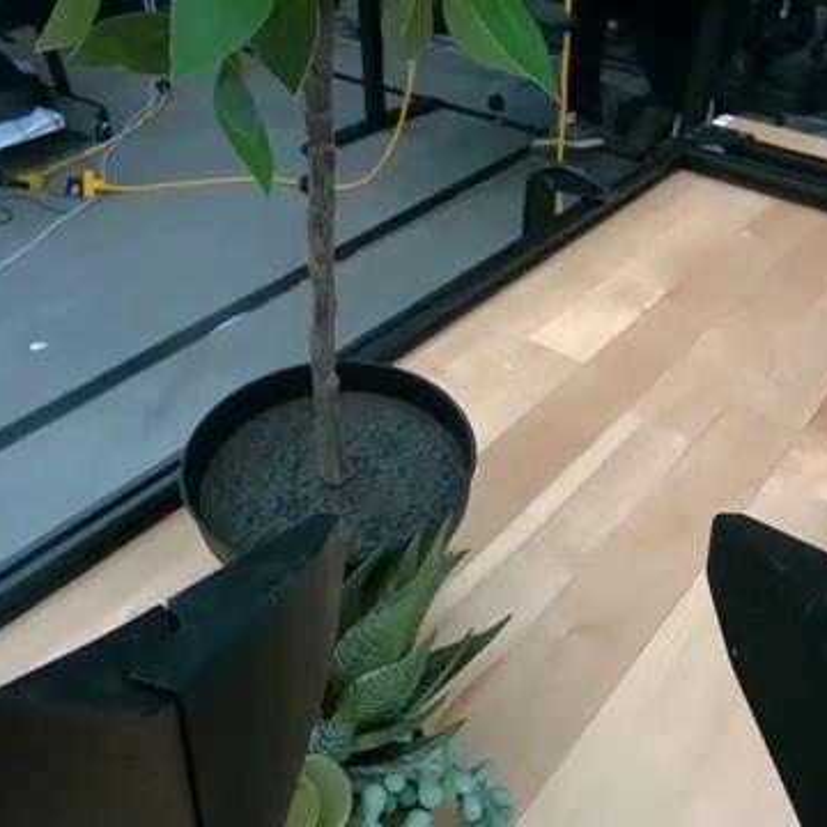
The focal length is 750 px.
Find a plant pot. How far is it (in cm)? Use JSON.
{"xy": [253, 490], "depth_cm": 31.3}
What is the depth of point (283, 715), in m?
0.087
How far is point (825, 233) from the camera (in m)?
0.672
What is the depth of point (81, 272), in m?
2.546
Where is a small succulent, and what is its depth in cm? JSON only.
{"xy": [391, 667], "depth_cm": 23.1}
